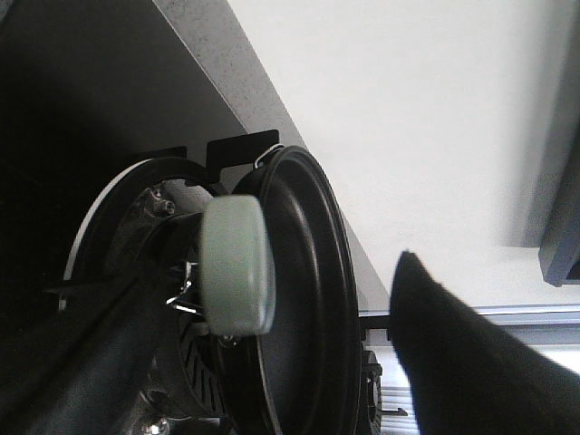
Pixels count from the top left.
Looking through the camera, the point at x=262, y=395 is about 156 millimetres away.
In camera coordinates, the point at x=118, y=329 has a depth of 82 millimetres.
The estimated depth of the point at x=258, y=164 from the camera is 271 millimetres.
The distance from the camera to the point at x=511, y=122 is 508 millimetres.
